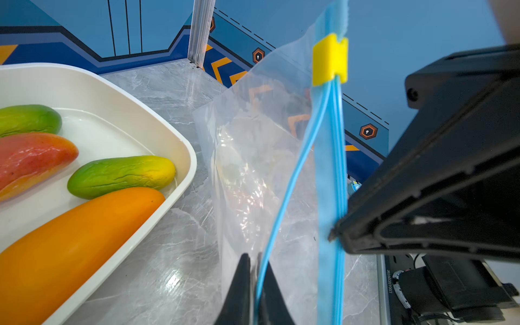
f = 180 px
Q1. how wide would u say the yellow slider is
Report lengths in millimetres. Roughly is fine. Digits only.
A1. 13

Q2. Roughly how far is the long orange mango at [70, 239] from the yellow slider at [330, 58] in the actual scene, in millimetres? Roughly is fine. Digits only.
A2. 250

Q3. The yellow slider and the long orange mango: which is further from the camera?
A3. long orange mango

